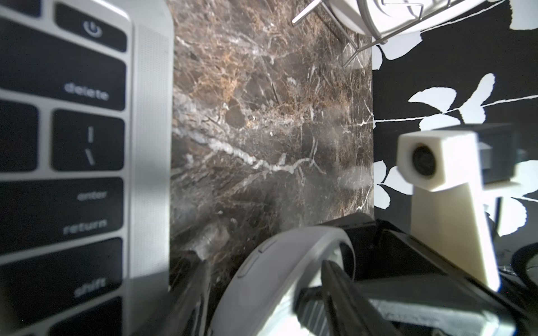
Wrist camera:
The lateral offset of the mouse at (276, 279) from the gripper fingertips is 0.2 inches to the right.
